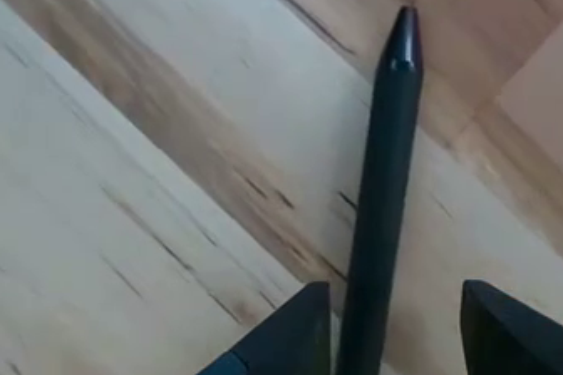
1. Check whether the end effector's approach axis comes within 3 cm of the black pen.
Yes.
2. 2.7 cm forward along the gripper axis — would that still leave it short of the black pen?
No.
